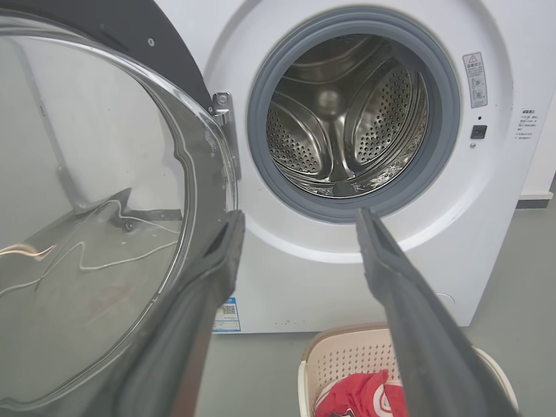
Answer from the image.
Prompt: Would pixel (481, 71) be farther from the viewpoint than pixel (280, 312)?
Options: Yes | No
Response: No

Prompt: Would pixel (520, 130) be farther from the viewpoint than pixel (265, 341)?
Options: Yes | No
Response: No

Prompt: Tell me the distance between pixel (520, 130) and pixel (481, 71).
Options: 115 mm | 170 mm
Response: 115 mm

